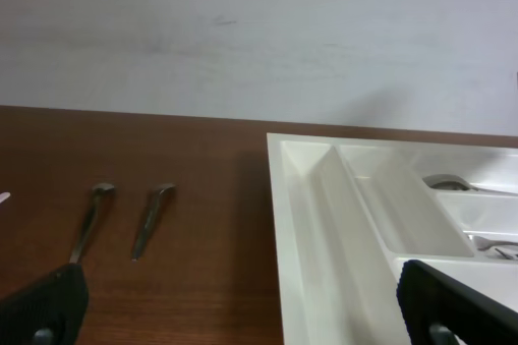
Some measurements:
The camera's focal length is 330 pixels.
What's the forward offset of the thin silver metal utensil at pixel (x=103, y=188) from the fingertips along the tool axis? Answer in a sentence.
Answer: To be level with the thin silver metal utensil at pixel (x=103, y=188), the gripper must still advance 0.281 m.
lateral delta fingertips to the thin silver metal utensil at pixel (x=103, y=188)
Answer in a sentence.
Answer: The TCP must translate sideways to align with the thin silver metal utensil at pixel (x=103, y=188), by 0.176 m to the left.
